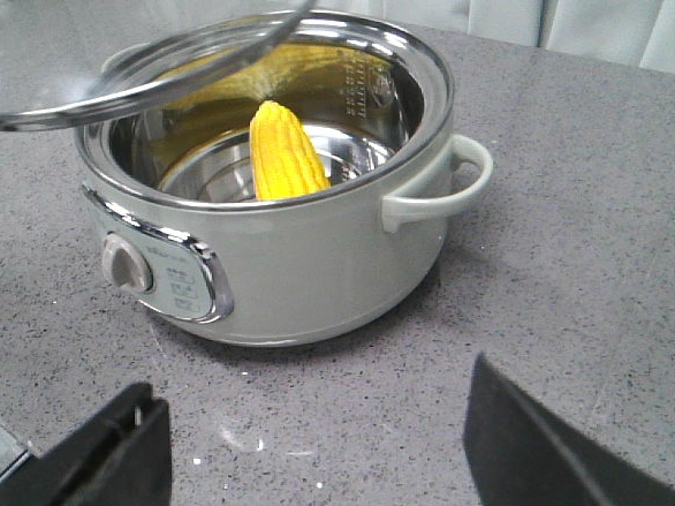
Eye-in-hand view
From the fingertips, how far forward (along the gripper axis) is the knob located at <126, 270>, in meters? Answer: About 0.21 meters along the axis.
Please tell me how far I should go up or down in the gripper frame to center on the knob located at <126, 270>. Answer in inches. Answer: Move the gripper 2 inches down.
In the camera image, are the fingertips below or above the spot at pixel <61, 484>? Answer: The fingertips appear above the spot at pixel <61, 484> in the camera image.
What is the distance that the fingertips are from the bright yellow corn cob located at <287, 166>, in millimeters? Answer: 273 millimeters away.
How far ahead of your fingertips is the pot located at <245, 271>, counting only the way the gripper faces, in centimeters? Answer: Looks like 19 centimeters.
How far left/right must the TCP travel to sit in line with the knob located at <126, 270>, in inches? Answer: 4 inches to the left or so.
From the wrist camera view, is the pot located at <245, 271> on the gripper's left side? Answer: yes
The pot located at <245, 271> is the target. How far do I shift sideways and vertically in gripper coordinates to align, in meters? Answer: Move the gripper 0.04 meters to the left and 0.04 meters down.
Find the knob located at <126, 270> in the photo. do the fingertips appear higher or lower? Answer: The fingertips are lower in the photo.
